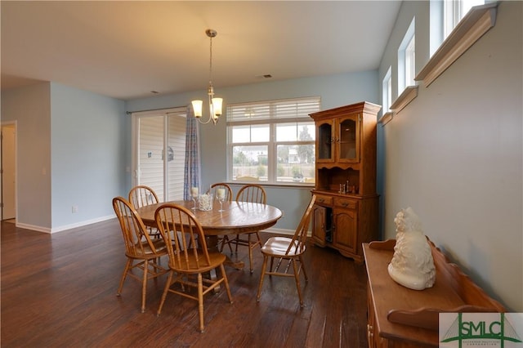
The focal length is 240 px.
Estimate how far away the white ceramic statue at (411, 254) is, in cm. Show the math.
Endpoints: (411, 208), (400, 285)
Physical span ≈ 35.1 cm
Span in pixels = √((411 − 400)² + (285 − 208)²) = 78 px
Depth = focal length × physical span ÷ span in pixels = 240 × 35.1 ÷ 78 = 108.0 cm
